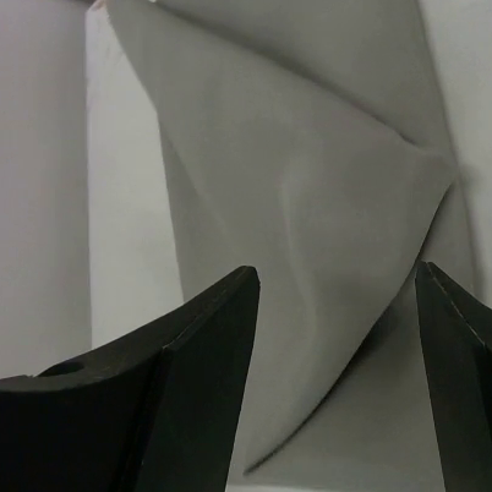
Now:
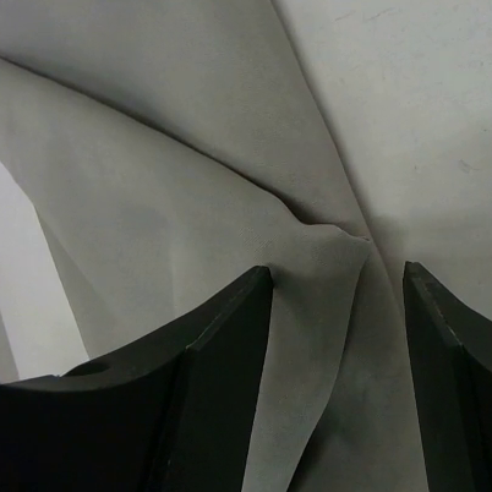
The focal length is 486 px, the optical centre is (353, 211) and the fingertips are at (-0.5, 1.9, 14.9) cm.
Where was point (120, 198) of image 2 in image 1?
[248, 129]
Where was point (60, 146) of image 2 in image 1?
[207, 82]
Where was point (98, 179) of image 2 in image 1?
[233, 112]
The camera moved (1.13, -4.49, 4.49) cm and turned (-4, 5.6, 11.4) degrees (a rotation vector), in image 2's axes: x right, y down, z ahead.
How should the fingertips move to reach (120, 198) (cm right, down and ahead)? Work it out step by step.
Same point in image 1: (248, 129)
Lens distortion: small
Corrected for the turn = (248, 129) rotated by (4, -5.6, -11.4) degrees = (177, 119)
Shift in y = 119 - 198 = -79 px
Pixels from centre = 119 - 211 = -92 px
Depth = (focal length * move down - pixels from centre * move ahead) / shift = (486 * (-4.49) - (-92) * 4.49) / (-79) = (-2182.14 - (-413.08)) / (-79) = -1769.06 / (-79) = 22.4 cm
Right of the camera = (x - centre x) * depth / focal length = (120 - 353) * 22.4 / 486 = -10.7 cm
Down from the camera = (y - centre y) * depth / focal length = (198 - 211) * 22.4 / 486 = -0.6 cm
From the fingertips = (right, down, depth) - fingertips = (-10.7, -0.6, 22.4) - (-0.5, 1.9, 14.9) = (-10.2, -2.5, 7.5) cm
Would closing now pinch that exact spot? no
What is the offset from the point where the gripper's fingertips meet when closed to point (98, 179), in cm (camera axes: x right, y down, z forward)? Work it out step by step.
Same point in image 1: (233, 112)
Lens distortion: small
Corrected for the turn = (233, 112) rotated by (4, -5.6, -11.4) degrees = (157, 104)
Shift in y = 104 - 179 = -75 px
Pixels from centre = 104 - 211 = -107 px
Depth = (focal length * move down - pixels from centre * move ahead) / shift = (486 * (-4.49) - (-107) * 4.49) / (-75) = (-2182.14 - (-480.43)) / (-75) = -1701.71 / (-75) = 22.7 cm
Right of the camera ≈ -12.1 cm
Down from the camera ≈ -1.5 cm
From the fingertips = (right, down, depth) - fingertips = (-12.1, -1.5, 22.7) - (-0.5, 1.9, 14.9) = (-11.6, -3.4, 7.8) cm
Would closing now pinch that exact spot? no
